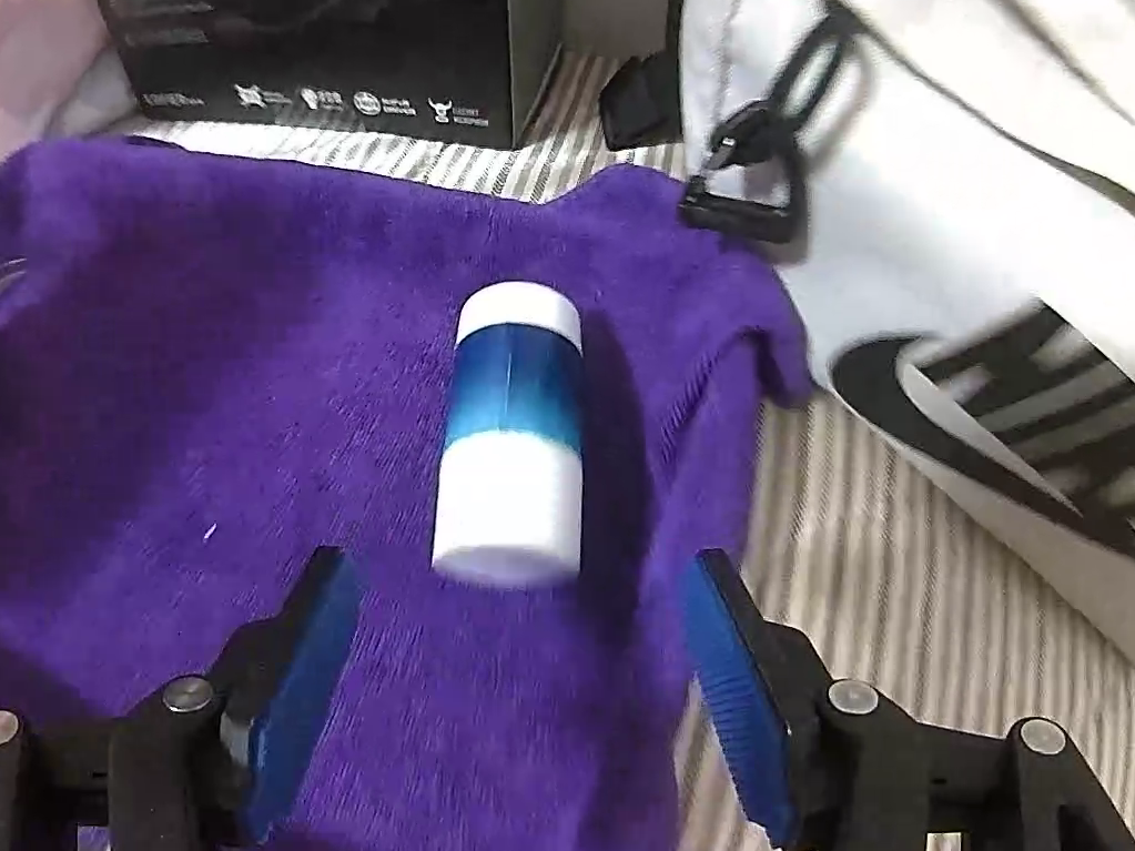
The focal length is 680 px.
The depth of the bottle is 16.2 centimetres.
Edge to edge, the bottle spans 3.5 centimetres.
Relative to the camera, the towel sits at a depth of 22.1 centimetres.
